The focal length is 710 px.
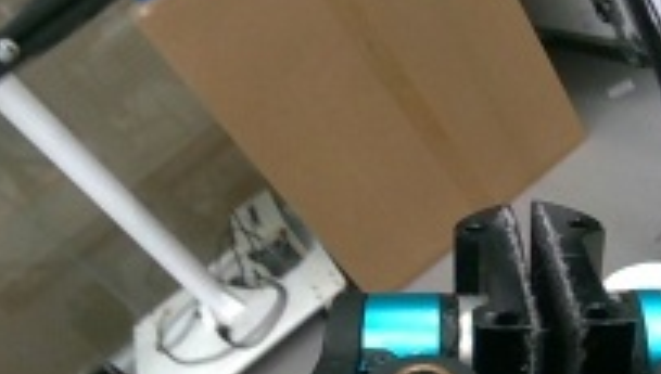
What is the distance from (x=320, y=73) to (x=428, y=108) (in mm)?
272

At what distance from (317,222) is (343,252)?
105 mm

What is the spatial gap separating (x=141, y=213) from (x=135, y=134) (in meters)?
0.302

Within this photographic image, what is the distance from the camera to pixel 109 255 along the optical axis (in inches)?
89.72

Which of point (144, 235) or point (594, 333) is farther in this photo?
point (144, 235)

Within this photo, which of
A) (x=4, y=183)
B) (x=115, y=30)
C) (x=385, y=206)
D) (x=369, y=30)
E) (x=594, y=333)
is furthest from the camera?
(x=4, y=183)

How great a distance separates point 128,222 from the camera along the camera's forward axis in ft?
6.172

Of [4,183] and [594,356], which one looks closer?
[594,356]

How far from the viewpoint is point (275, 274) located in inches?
80.70

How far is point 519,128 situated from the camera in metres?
1.756

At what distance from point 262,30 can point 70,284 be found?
116.5cm

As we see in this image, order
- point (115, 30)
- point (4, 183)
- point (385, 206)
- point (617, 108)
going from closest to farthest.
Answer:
point (385, 206), point (617, 108), point (115, 30), point (4, 183)

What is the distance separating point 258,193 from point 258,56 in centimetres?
76.3

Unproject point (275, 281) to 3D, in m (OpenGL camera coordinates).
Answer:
(-0.147, -0.267, -2.025)

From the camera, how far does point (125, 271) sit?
2.308 metres

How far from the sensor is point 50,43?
0.808 m

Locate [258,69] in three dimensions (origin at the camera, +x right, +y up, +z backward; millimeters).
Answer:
(-140, 241, -1541)

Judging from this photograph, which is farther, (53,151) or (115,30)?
(115,30)

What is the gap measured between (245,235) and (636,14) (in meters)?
1.396

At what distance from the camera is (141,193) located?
215.2 centimetres

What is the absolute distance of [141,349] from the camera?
219.3cm

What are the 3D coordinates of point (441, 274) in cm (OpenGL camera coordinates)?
(28.1, -22.1, -175.8)

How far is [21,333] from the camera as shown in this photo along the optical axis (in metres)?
2.273
